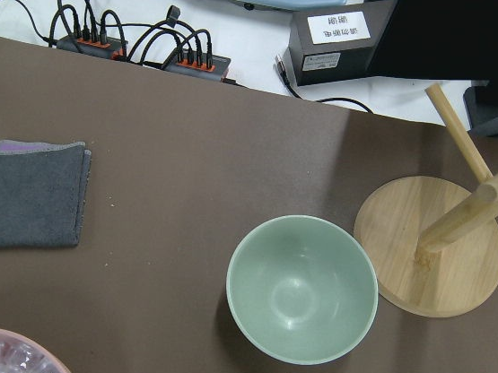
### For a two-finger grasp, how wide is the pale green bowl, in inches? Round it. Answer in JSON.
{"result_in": 5}

